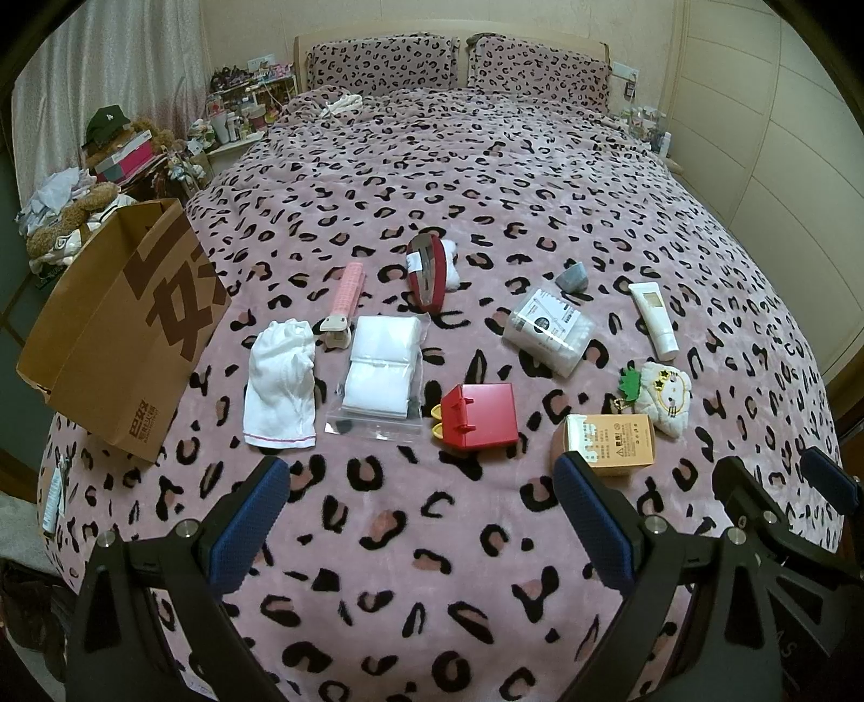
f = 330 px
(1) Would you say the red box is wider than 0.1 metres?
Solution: no
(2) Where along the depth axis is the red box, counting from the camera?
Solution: 0.257 metres
